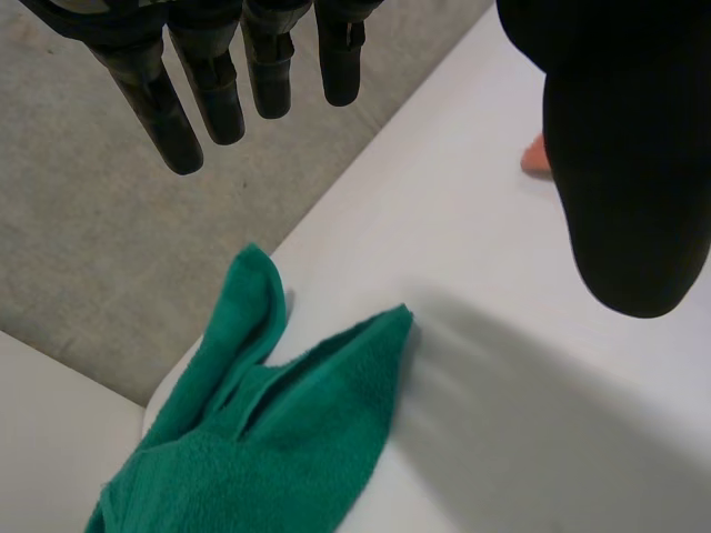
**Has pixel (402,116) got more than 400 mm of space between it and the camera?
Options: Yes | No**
Yes

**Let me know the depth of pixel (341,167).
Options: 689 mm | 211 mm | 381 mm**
689 mm

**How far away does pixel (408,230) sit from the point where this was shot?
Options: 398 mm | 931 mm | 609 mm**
398 mm

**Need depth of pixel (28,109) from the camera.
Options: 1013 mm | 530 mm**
530 mm

